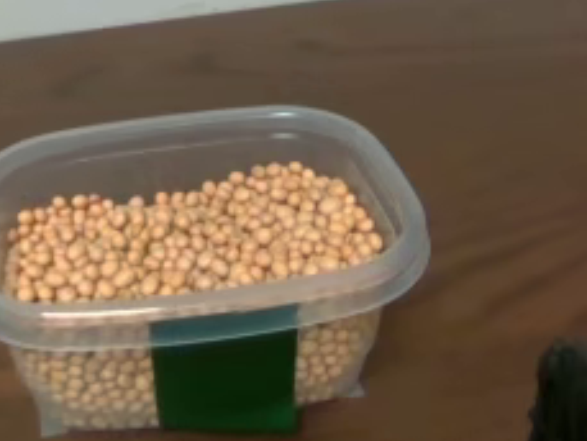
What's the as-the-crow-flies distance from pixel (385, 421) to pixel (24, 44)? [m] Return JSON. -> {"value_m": 0.394}
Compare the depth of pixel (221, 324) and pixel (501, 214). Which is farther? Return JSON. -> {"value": "pixel (501, 214)"}
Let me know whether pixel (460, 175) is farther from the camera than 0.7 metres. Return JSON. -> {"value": false}
